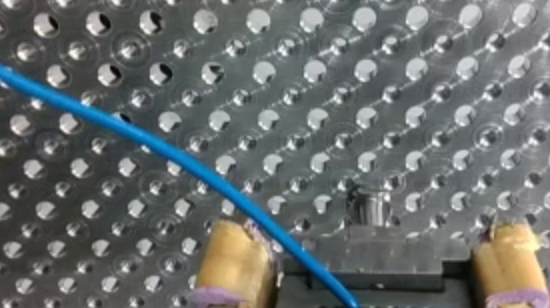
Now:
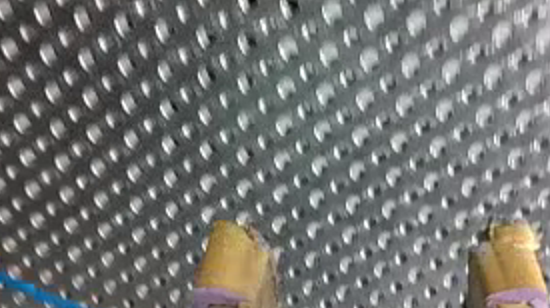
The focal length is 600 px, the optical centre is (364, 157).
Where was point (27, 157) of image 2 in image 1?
out of view
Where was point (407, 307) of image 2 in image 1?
[412, 128]
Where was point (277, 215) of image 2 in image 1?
[199, 7]
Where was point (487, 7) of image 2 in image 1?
out of view
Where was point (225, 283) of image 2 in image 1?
moved
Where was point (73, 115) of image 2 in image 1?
out of view
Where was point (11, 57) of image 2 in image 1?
out of view
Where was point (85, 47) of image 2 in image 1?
out of view
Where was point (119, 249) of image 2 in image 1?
out of view
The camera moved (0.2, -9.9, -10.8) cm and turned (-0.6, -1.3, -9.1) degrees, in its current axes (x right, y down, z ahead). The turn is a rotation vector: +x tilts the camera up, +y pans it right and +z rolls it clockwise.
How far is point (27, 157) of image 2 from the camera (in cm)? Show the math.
In image 1: out of view, so can't triangulate
Depth ≈ 33.2 cm
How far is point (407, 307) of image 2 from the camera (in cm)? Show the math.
In image 1: (412, 128)
Lens distortion: small
Corrected for the turn = (412, 128) rotated by (0.6, 1.3, 9.1) degrees = (430, 131)
Parallax in y = 131 - 307 = -176 px
Pixels from centre = 131 - 157 = -26 px
Depth = (focal length · move down - pixels from centre · move ahead) / parallax = (600 · (-9.9) - (-26) · (-10.8)) / (-176) = (-5940 - 280.8) / (-176) = -6220.8 / (-176) = 35.3 cm
